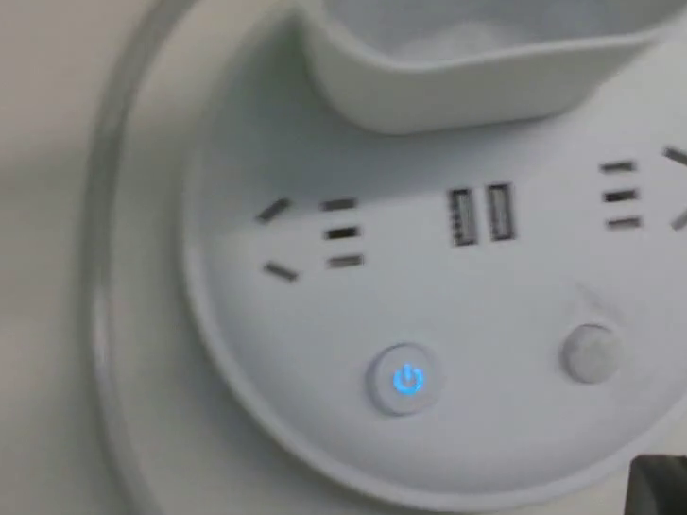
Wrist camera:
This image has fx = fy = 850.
<question>I want to know how far the blue-lit power button at [403, 371] is from the camera.</question>
<answer>about 7.5 inches</answer>
<question>Could you tell me whether the blue-lit power button at [403, 371] would fit into a gap 2 inches wide?</question>
<answer>yes</answer>
